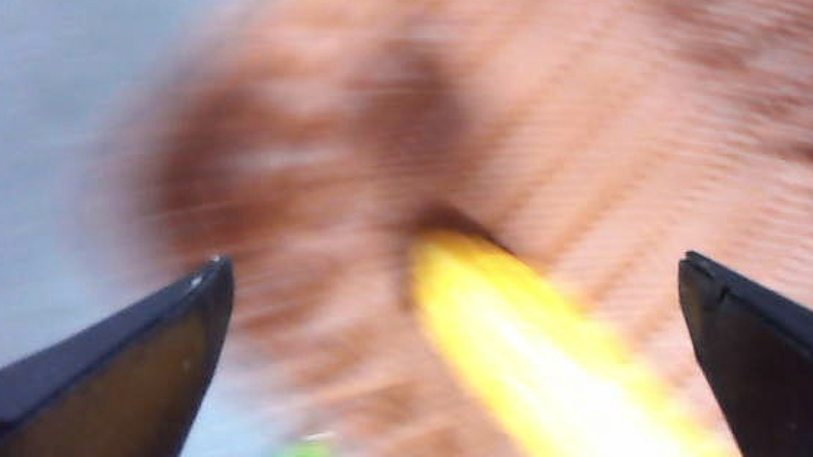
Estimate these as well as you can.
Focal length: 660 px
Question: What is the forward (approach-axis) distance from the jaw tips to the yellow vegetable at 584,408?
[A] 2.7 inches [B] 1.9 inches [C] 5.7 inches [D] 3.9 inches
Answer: [A] 2.7 inches

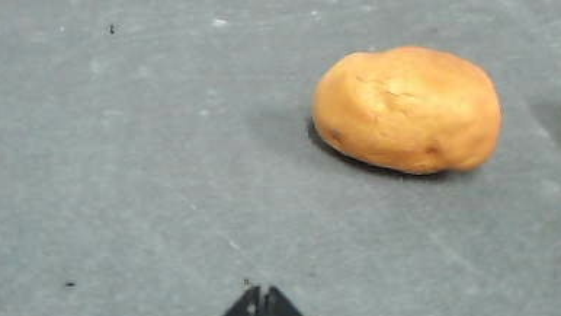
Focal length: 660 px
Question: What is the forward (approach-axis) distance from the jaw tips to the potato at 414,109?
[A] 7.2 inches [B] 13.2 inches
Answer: [A] 7.2 inches

